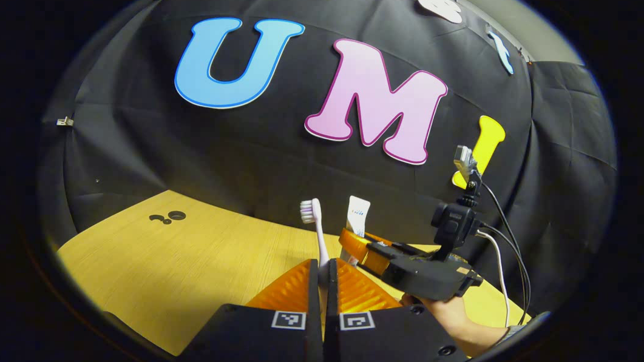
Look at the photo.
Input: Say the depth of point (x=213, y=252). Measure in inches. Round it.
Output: Around 14 inches.
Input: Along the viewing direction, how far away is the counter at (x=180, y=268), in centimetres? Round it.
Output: 27 centimetres, roughly.
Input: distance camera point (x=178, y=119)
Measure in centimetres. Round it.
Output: Approximately 39 centimetres.
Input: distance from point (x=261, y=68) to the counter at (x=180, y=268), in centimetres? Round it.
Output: Best guess: 52 centimetres.
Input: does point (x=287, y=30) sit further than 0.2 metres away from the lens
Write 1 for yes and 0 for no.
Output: 1
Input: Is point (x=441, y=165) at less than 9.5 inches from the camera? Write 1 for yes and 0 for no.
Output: 0
